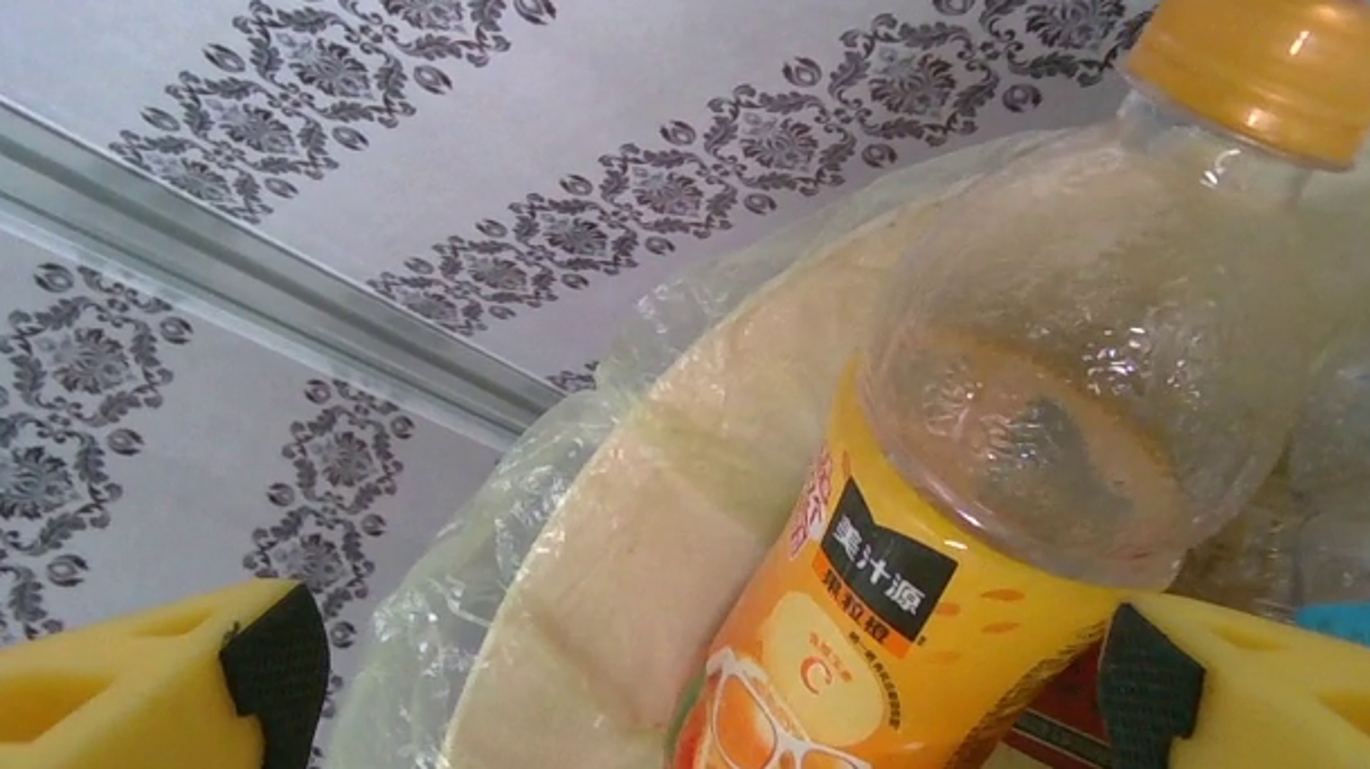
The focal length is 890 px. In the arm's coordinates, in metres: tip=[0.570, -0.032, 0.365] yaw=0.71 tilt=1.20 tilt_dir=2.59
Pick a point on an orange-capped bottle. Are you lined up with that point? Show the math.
Orange-capped bottle: pixel (990, 437)
Spot straight below the gripper: (994, 744)
Offset right in the image ~ 0.020 m
Offset up in the image ~ 0.034 m
Image right, in the arm's axes = (cos(yaw), sin(yaw)) = (cos(0.71), sin(0.71)) = (0.758, 0.652)
Image up, in the arm's axes = (-sin(yaw), cos(yaw)) = (-0.652, 0.758)
Move = offset right * image right + offset up * image up = 0.020 * (0.758, 0.652) + 0.034 * (-0.652, 0.758) = (-0.007, 0.039) m
Target = tip + move = (0.570, -0.032) + (-0.007, 0.039) = (0.563, 0.007) m
Length of the move = sqrt((-0.007)**2 + 0.039**2) = 0.040 m
Lined up (within 0.02 m)? 0.040 >= 0.02, so no
